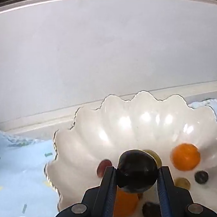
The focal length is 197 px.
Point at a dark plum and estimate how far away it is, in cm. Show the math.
Location: (137, 172)
Endpoints: (131, 193), (143, 151)
Span in the image = sqrt((143 - 131)**2 + (193 - 151)**2) = 44 px
Actual span ~ 2.7 cm
Depth = focal length * actual span / span in the image = 197 * 2.7 / 44 = 12.1 cm
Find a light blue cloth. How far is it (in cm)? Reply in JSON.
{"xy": [4, 160], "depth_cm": 28.1}
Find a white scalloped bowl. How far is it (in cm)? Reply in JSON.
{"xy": [139, 116], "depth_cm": 34.8}
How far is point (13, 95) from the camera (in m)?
0.272
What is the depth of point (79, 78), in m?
0.308
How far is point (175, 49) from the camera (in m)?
0.346
